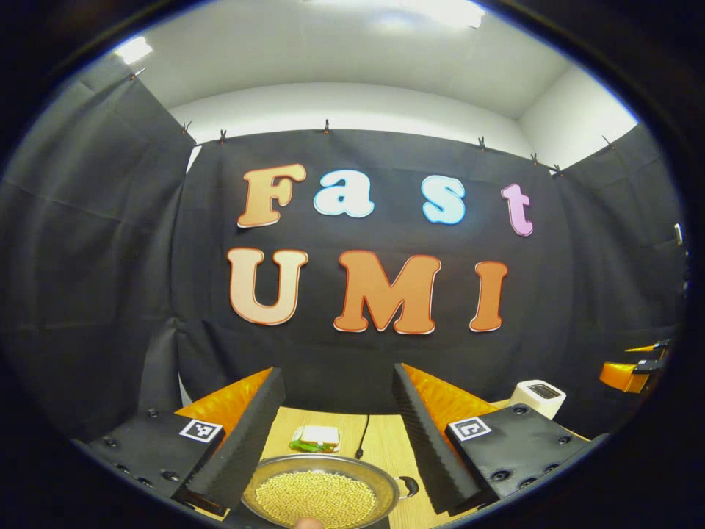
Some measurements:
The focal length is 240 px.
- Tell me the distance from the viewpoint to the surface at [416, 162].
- 869 millimeters
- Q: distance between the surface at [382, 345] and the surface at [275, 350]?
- 395 millimeters
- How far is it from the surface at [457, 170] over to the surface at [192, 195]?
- 1154 millimeters
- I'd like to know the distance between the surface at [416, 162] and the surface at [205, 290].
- 1052 millimeters
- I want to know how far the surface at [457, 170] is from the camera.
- 857 millimeters
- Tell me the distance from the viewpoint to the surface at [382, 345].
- 770 millimeters
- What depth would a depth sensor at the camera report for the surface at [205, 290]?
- 815 millimeters
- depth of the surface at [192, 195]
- 816 millimeters
